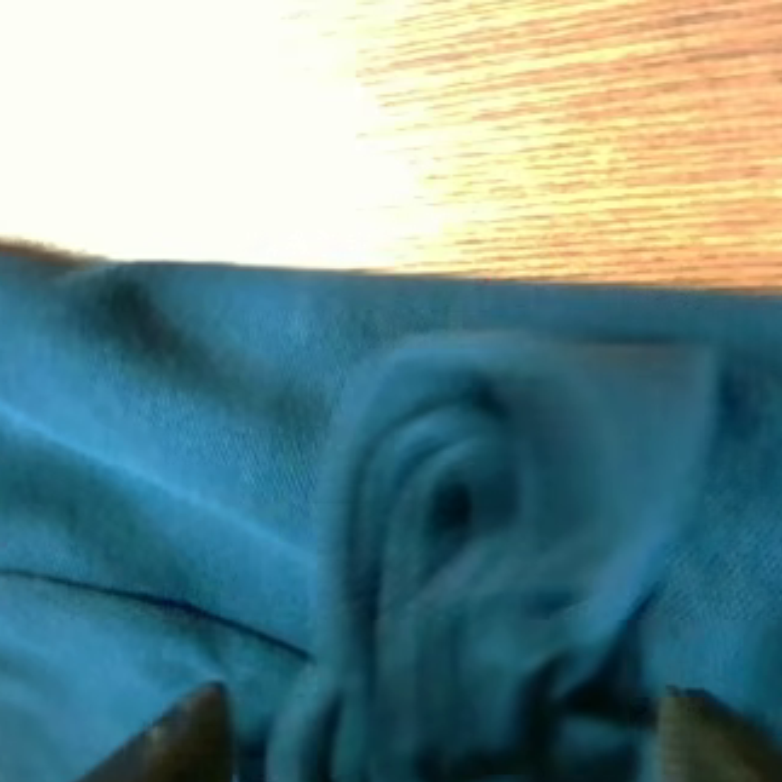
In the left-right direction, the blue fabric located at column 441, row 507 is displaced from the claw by 0.005 m to the left.
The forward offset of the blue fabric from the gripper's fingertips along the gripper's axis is 0.060 m.
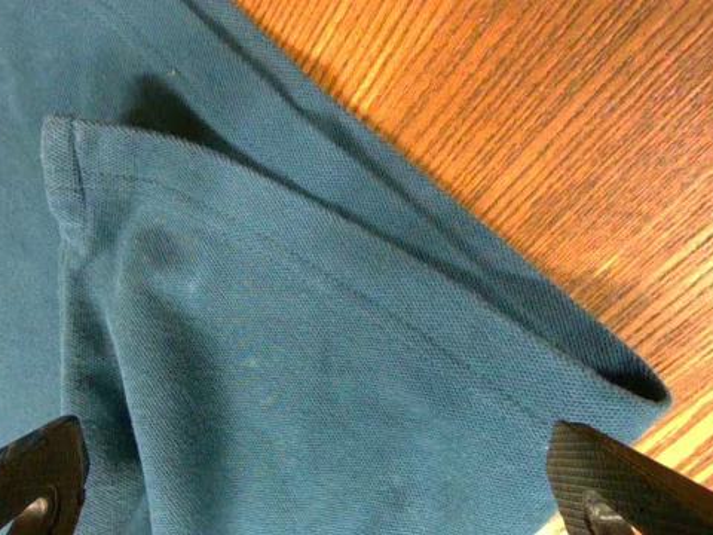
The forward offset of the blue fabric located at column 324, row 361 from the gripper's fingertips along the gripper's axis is 0.056 m.
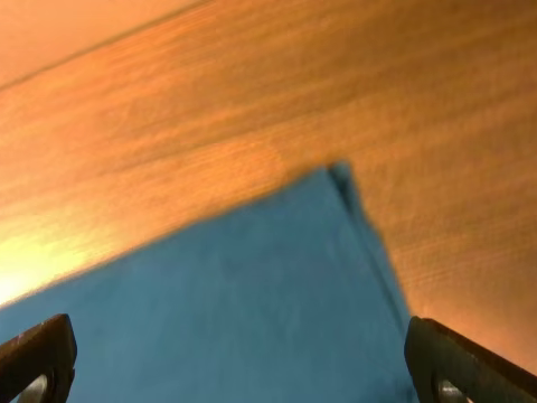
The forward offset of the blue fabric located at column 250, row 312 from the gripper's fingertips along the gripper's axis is 0.127 m.
